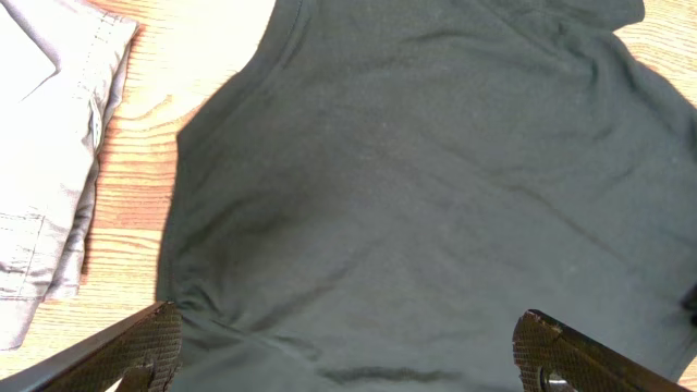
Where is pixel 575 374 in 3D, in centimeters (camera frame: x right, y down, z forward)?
(4.6, 3.6, 7.1)

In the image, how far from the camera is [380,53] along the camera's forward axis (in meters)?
0.319

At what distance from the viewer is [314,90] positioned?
0.316 meters

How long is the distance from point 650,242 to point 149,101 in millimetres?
543

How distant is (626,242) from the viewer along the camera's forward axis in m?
0.398

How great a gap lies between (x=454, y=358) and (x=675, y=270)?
0.942 ft

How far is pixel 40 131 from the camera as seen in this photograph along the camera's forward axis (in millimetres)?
240

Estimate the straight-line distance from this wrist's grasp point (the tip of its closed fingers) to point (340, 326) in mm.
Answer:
287

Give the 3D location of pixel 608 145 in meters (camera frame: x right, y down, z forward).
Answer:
(0.273, -0.055, 0.371)

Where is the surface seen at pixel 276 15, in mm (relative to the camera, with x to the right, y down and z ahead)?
(-63, -155, 300)

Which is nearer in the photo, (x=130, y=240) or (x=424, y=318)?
(x=130, y=240)

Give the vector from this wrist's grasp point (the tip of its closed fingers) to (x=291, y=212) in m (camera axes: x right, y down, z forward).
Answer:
(-0.055, -0.019, 0.239)

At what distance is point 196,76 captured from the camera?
300mm

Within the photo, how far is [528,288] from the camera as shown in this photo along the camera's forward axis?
15.32 inches

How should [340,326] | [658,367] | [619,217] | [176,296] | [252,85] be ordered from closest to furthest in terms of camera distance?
[252,85], [176,296], [340,326], [619,217], [658,367]

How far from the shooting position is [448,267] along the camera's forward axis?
37.0 centimetres

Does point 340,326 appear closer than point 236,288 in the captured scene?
No

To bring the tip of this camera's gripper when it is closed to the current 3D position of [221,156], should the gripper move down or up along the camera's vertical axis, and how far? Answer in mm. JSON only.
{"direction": "up", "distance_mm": 70}

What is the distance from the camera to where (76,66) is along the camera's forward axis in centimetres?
24.0

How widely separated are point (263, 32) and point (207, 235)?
0.616 feet

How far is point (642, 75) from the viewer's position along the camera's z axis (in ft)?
1.183

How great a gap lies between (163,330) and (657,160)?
1.604 feet

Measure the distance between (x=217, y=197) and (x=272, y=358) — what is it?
0.174 meters

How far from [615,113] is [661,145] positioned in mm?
70

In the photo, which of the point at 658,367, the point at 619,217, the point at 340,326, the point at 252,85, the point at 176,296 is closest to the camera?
the point at 252,85

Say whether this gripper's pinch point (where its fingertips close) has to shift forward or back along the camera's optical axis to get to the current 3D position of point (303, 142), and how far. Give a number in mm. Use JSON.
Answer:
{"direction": "forward", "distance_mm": 228}

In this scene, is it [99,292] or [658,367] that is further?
[658,367]
